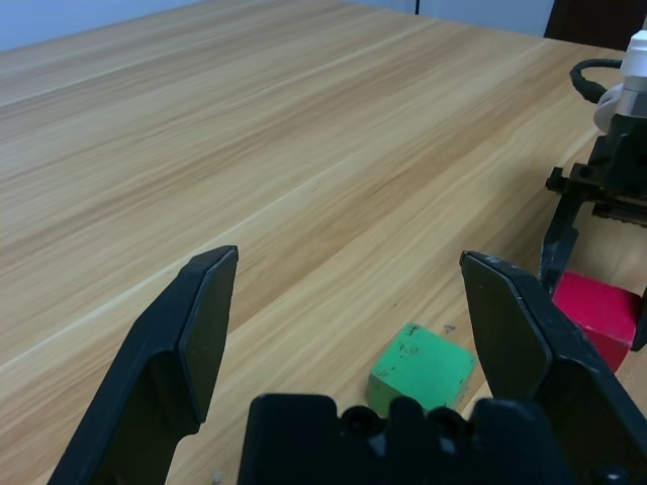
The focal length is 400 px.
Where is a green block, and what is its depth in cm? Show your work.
Pixel: (423, 368)
Opposite edges: (379, 359), (458, 401)
Apparent span = sqrt((458 - 379)^2 + (401 - 359)^2) = 89 px
Real span: about 4.2 cm
Distance = focal length * real span / apparent span = 400 * 4.2 / 89 = 18.9 cm
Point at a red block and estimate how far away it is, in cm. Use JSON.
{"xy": [605, 310], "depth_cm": 21.5}
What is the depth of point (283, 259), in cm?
31.4
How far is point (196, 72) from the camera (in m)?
0.650
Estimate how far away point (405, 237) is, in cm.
32.3
